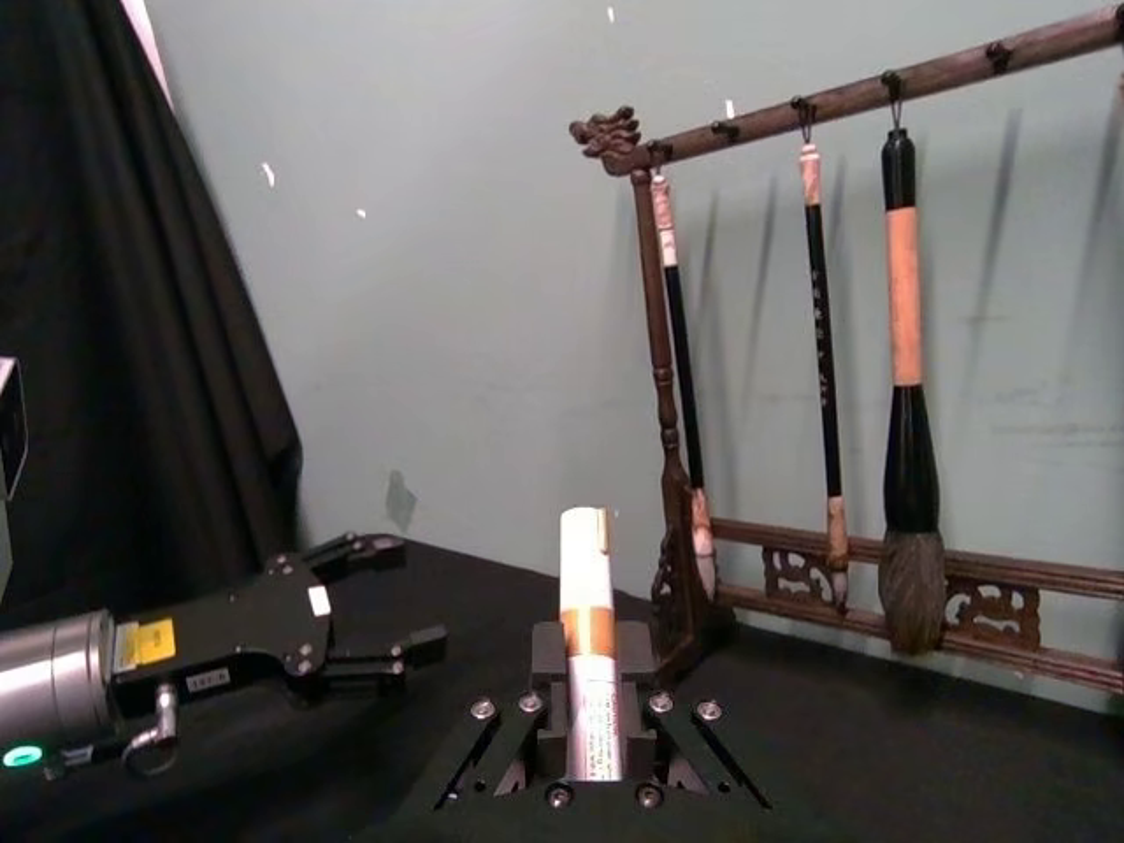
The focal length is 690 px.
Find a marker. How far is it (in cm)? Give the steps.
Pixel: (583, 606)
Edge pixels: (565, 645), (614, 643)
Span in pixels = sqrt((614 - 565)**2 + (645 - 643)**2) = 49 px
True span ~ 1.1 cm
Depth = focal length * true span / span in pixels = 690 * 1.1 / 49 = 15.5 cm
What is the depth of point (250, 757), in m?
0.450
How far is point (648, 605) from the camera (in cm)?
56.2
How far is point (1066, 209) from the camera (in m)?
0.326
